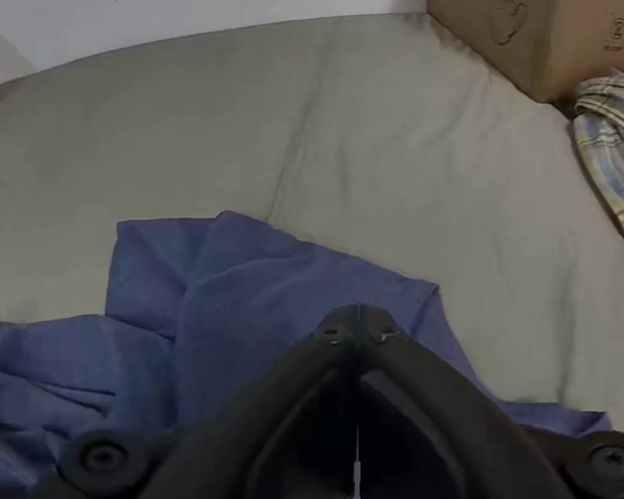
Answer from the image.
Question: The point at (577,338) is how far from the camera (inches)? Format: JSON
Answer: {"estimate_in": 9.9}

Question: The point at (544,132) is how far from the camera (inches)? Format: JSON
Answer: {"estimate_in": 17.0}

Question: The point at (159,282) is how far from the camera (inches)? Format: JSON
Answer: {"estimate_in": 13.1}

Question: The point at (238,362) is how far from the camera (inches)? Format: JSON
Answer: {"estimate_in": 10.4}

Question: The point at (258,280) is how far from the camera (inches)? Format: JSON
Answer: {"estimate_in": 12.5}

